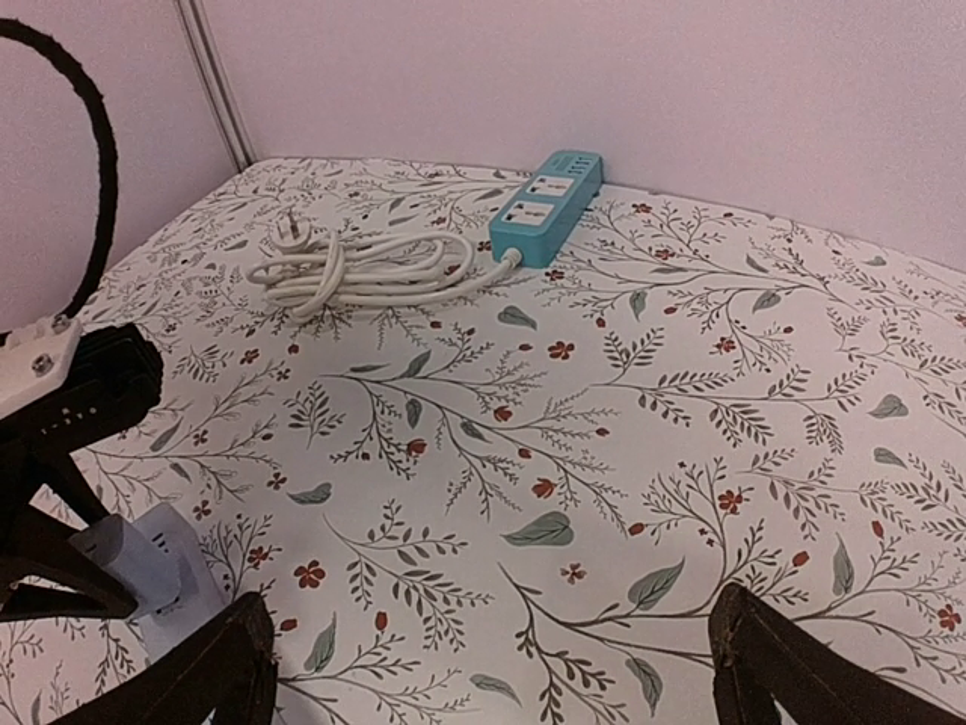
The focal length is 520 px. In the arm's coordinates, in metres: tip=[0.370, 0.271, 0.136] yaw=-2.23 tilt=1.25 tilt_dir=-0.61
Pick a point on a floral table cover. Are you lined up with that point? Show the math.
Floral table cover: pixel (491, 502)
Spot straight below the gripper: (538, 706)
Error right in the image ≈ -0.017 m
Error up in the image ≈ 0.106 m
Image right, in the arm's axes = (cos(yaw), sin(yaw)) = (cos(-2.23), sin(-2.23)) = (-0.612, -0.790)
Image up, in the arm's axes = (-sin(yaw), cos(yaw)) = (0.790, -0.612)
Move = error right × image right + error up × image up = -0.017 × (-0.612, -0.790) + 0.106 × (0.790, -0.612) = (0.094, -0.051) m
New position = tip + move = (0.370, 0.271) + (0.094, -0.051) = (0.464, 0.220) m
Distance to move = √(0.094² + (-0.051)²) = 0.107 m
Lined up (within 0.02 m)? 0.107 ≥ 0.02, so no
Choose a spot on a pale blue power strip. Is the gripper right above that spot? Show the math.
Pale blue power strip: pixel (538, 219)
Spot straight below the gripper: (538, 706)
Error right in the image ≈ 0.030 m
Error up in the image ≈ 0.324 m
Image right, in the arm's axes = (cos(yaw), sin(yaw)) = (cos(-2.23), sin(-2.23)) = (-0.612, -0.790)
Image up, in the arm's axes = (-sin(yaw), cos(yaw)) = (0.790, -0.612)
Move = error right × image right + error up × image up = 0.030 × (-0.612, -0.790) + 0.324 × (0.790, -0.612) = (0.238, -0.222) m
New position = tip + move = (0.370, 0.271) + (0.238, -0.222) = (0.608, 0.049) m
Distance to move = √(0.238² + (-0.222)²) = 0.325 m
Lined up (within 0.02 m)? 0.325 ≥ 0.02, so no
